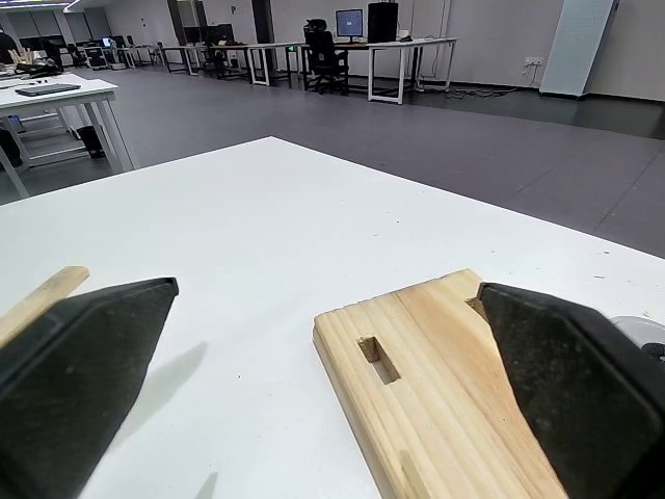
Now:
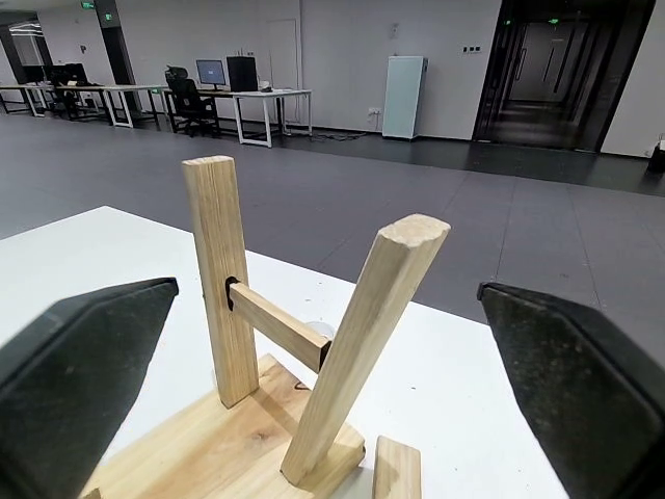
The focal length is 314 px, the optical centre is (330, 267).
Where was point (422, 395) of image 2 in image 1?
out of view
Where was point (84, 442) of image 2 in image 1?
on the gripper
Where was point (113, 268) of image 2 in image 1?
[292, 198]
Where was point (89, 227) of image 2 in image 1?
[257, 155]
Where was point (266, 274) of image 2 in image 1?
[500, 227]
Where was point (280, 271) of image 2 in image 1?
[519, 225]
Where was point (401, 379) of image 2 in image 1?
out of view
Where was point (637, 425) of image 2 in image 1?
on the gripper
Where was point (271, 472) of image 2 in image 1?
out of view
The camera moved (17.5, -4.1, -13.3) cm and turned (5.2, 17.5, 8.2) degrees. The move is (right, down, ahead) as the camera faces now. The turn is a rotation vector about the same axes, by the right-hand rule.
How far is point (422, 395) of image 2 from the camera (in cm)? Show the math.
Match in image 1: out of view, so can't triangulate
Estimated depth ≈ 33.0 cm
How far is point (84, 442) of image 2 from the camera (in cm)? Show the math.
Match in image 1: it moves with the camera, so can't triangulate
Estimated depth ≈ 6.0 cm
